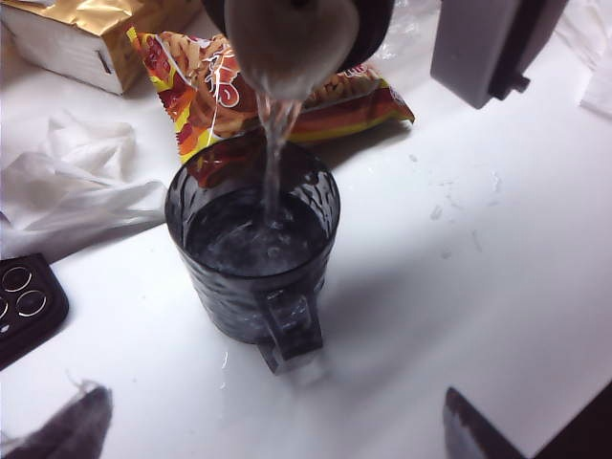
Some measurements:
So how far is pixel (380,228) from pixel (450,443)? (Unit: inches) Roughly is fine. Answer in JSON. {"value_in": 5}
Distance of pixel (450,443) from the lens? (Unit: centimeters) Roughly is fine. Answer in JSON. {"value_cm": 24}
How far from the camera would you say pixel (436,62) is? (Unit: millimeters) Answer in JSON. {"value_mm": 137}
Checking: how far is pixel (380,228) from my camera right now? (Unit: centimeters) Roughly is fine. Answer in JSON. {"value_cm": 30}
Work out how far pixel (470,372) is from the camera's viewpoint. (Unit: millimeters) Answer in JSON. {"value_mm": 257}
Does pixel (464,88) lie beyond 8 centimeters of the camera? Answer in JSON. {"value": true}
